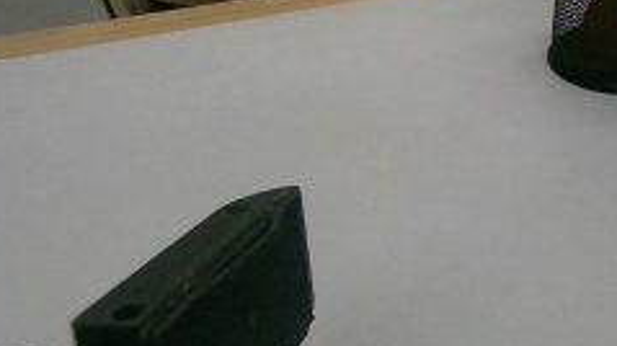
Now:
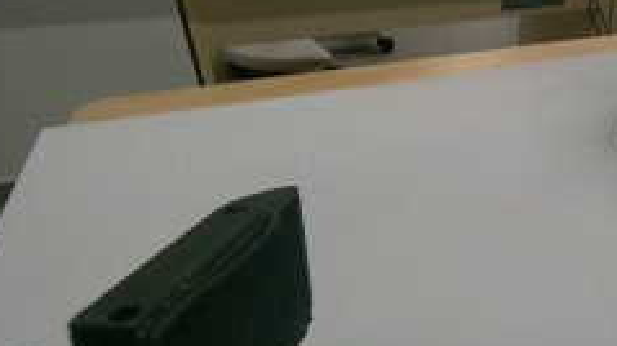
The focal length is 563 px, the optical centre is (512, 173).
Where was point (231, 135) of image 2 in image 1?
[115, 77]
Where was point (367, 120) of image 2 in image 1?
[273, 53]
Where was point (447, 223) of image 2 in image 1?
[357, 161]
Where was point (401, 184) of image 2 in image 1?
[308, 122]
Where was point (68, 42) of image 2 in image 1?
out of view
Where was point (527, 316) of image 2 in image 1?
[440, 256]
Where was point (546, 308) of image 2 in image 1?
[460, 247]
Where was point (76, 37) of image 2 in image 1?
out of view
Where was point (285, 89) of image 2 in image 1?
[184, 23]
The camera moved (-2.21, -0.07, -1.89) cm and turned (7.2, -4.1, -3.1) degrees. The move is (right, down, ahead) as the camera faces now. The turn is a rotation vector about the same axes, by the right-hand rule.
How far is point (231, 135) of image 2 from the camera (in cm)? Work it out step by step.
Same point in image 1: (115, 77)
Lens distortion: small
Corrected for the turn = (115, 77) rotated by (-7.2, 4.1, 3.1) degrees = (181, 132)
Parallax in x = 181 - 231 = -50 px
Pixels from centre = 181 - 512 = -331 px
Depth = (focal length * move right - pixels from centre * move ahead) / parallax = (563 * (-2.21) - (-331) * (-1.89)) / (-50) = (-1244.23 - 625.59) / (-50) = -1869.82 / (-50) = 37.4 cm
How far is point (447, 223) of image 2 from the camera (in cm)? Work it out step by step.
Same point in image 1: (357, 161)
Lens distortion: small
Corrected for the turn = (357, 161) rotated by (-7.2, 4.1, 3.1) degrees = (398, 224)
Parallax in x = 398 - 447 = -49 px
Pixels from centre = 398 - 512 = -114 px
Depth = (focal length * move right - pixels from centre * move ahead) / parallax = (563 * (-2.21) - (-114) * (-1.89)) / (-49) = (-1244.23 - 215.46) / (-49) = -1459.69 / (-49) = 29.8 cm
